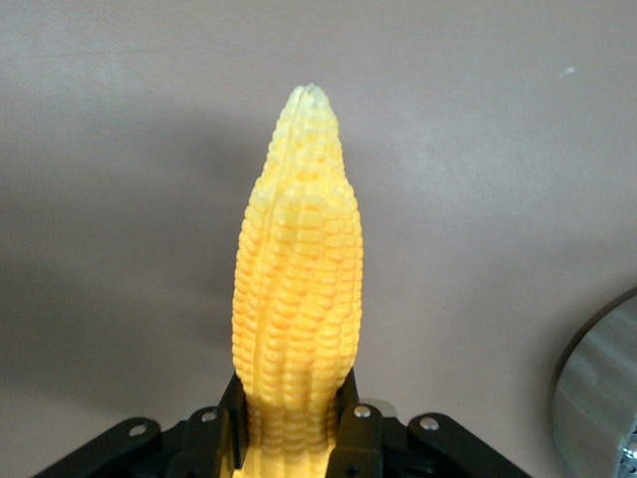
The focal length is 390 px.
1. Which one is closer to the lens, the surface at (x=351, y=298) or the surface at (x=122, y=165), in this image?
surface at (x=351, y=298)
2. Which one is closer to the lens, the surface at (x=575, y=261) or the surface at (x=299, y=162), in this image?
surface at (x=299, y=162)
3. The surface at (x=28, y=100) is how far from the camera? Give it in cm. Digits only.
29.6
4. depth of the surface at (x=83, y=95)
Give it in cm. Digits only.
29.2
5. How far do you reckon the surface at (x=122, y=165) is from the surface at (x=351, y=298)? Give it in cm. Digits only.
25.7
6. i need the depth for the surface at (x=203, y=31)
Give it in cm. Digits only.
27.6
